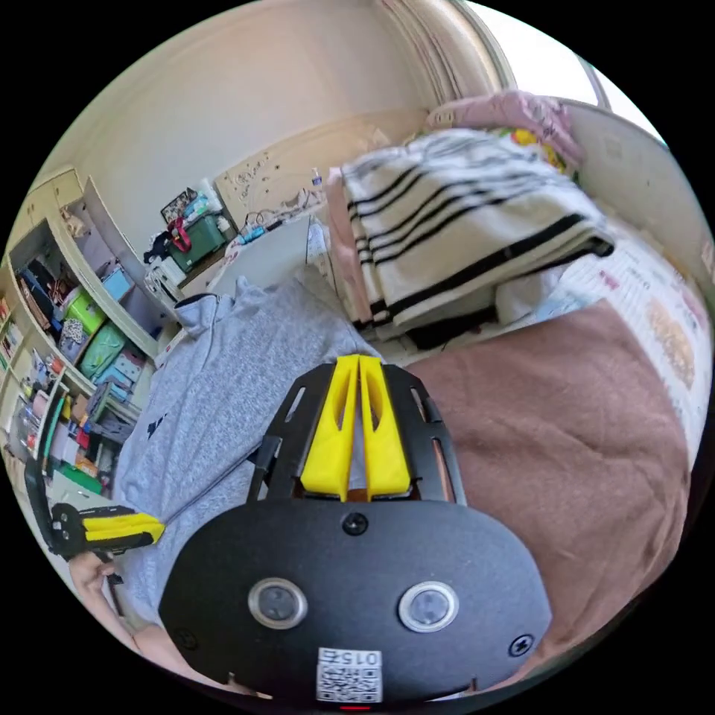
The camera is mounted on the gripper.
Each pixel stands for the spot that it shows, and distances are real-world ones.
The Euclidean distance from pixel [256, 322] to pixel [257, 278] measures 46.7 cm.
In the comparison between pixel [292, 246] and pixel [256, 322], the closer to the camera is pixel [256, 322].
Weighing pixel [210, 376] against pixel [513, 261] for camera distance, the nearer is pixel [513, 261].
As far as I can tell, pixel [257, 278] is 83.0 cm from the camera.
Measured from the camera, pixel [459, 345] is 33.6 cm away.
